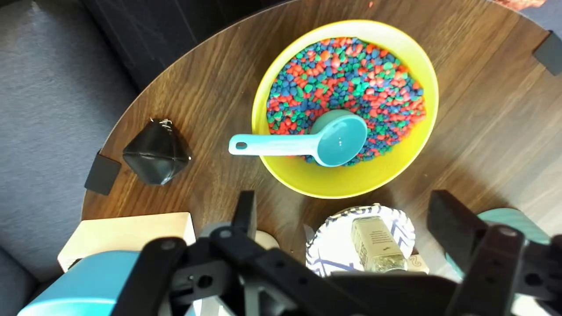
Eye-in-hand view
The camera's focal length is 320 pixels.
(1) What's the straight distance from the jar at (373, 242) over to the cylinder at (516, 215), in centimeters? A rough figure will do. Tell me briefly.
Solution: I get 23 centimetres.
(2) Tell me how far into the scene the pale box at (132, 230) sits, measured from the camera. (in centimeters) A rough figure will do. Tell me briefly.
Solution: Maybe 38 centimetres.
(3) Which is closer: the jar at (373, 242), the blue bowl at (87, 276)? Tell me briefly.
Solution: Pretty sure it's the blue bowl.
